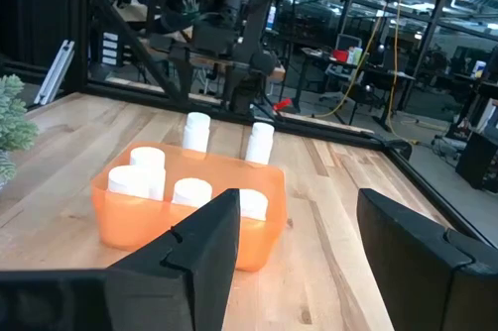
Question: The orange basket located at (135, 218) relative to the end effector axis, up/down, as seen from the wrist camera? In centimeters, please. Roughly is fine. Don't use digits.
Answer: Down: ten centimetres

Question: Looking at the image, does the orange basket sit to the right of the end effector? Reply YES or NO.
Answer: NO

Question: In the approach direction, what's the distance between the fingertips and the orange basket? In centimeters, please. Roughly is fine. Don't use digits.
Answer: Sixteen centimetres

